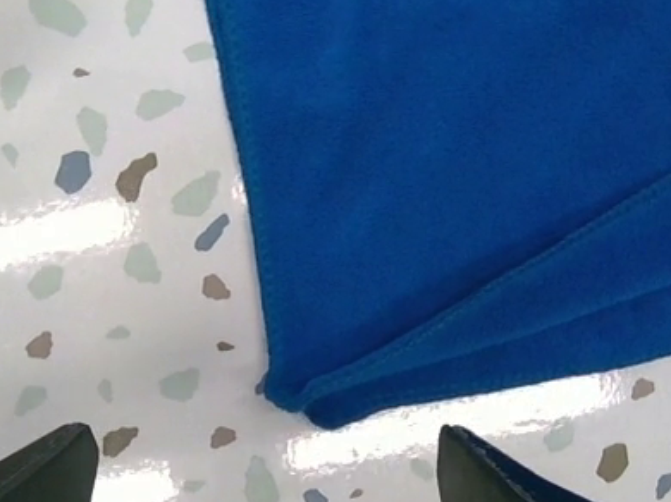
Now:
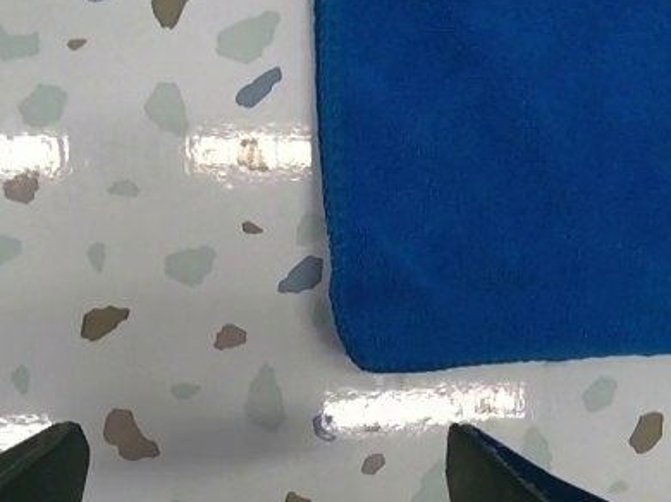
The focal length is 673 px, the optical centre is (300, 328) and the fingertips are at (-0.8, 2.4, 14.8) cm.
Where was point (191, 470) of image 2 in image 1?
out of view
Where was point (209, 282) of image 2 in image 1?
[198, 396]
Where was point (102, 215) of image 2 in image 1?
[104, 357]
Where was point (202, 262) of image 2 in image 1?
[189, 380]
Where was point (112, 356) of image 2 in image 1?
[131, 467]
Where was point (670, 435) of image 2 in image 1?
[636, 462]
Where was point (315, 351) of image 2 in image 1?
[296, 438]
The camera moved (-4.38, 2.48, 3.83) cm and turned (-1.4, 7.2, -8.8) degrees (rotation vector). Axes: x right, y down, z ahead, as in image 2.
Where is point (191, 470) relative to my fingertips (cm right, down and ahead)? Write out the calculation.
In image 1: out of view, so can't triangulate
Estimated depth: about 21.0 cm
Right of the camera = (x - centre x) * depth / focal length = (191 - 300) * 21.0 / 673 = -3.4 cm
Down from the camera = (y - centre y) * depth / focal length = (470 - 328) * 21.0 / 673 = 4.4 cm
From the fingertips = (right, down, depth) - fingertips = (-3.4, 4.4, 21.0) - (-0.8, 2.4, 14.8) = (-2.6, 2.0, 6.2) cm
If I closed now, would that point be between the fingertips? no
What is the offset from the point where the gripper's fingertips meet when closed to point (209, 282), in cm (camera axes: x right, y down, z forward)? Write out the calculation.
In image 1: (198, 396)
Lens distortion: small
Corrected for the turn = (198, 396) rotated by (1.4, -7.2, 8.8) degrees = (102, 358)
Shift in x = 102 - 209 = -107 px
Pixels from centre = 102 - 300 = -198 px
Depth = (focal length * move right - pixels from centre * move ahead) / shift = (673 * (-4.38) - (-198) * 3.83) / (-107) = (-2947.74 - (-758.34)) / (-107) = -2189.4 / (-107) = 20.5 cm
Right of the camera = (x - centre x) * depth / focal length = (209 - 300) * 20.5 / 673 = -2.8 cm
Down from the camera = (y - centre y) * depth / focal length = (282 - 328) * 20.5 / 673 = -1.4 cm
From the fingertips = (right, down, depth) - fingertips = (-2.8, -1.4, 20.5) - (-0.8, 2.4, 14.8) = (-2.0, -3.8, 5.7) cm
If I closed now, would that point be between the fingertips? no
